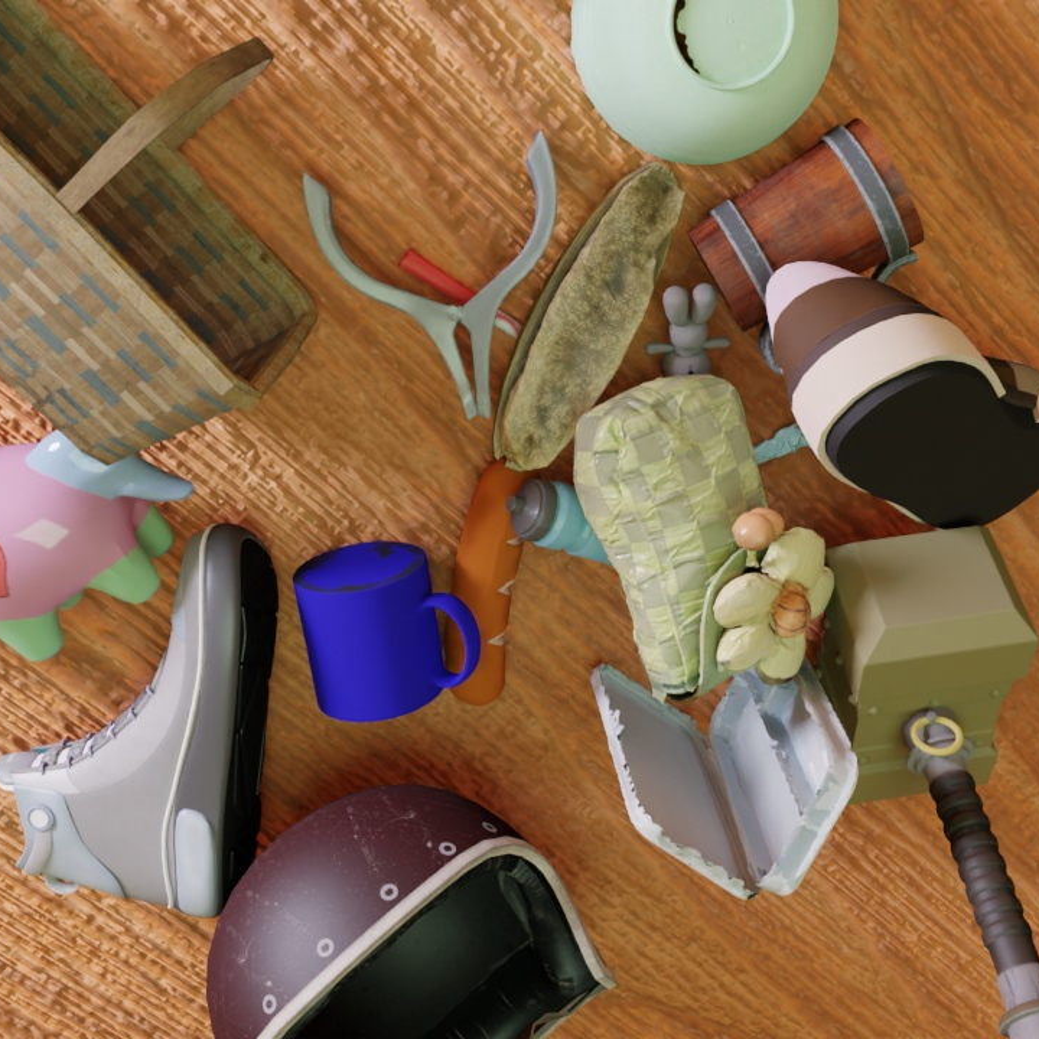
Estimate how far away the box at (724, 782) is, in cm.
77.8
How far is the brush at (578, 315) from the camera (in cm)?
76.0
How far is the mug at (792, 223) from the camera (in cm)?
75.5
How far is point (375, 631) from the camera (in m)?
0.753
